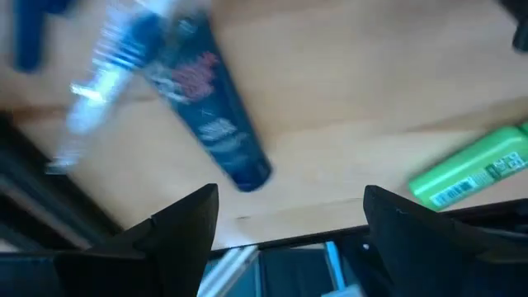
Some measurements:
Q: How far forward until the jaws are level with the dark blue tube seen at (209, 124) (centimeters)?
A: 5.5 centimeters.
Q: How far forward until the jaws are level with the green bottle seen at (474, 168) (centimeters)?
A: 8.1 centimeters.
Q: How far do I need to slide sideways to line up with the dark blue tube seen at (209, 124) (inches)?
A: Left 1.7 inches.
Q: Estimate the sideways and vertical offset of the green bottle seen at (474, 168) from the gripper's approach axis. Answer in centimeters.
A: Right 14.2 centimeters and down 2.3 centimeters.
